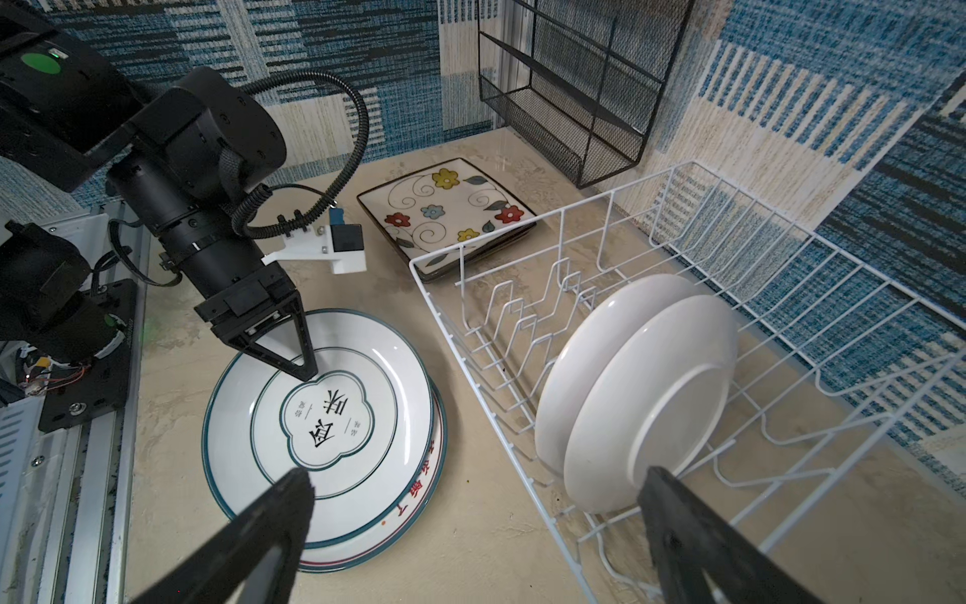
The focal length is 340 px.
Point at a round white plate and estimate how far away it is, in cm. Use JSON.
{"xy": [649, 416], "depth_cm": 23.6}
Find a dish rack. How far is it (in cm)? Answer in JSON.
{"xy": [850, 351], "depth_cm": 40.5}
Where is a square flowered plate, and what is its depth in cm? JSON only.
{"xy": [444, 204], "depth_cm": 55.4}
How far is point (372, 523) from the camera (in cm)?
30.4
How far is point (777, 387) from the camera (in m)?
0.407
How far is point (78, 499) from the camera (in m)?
0.323
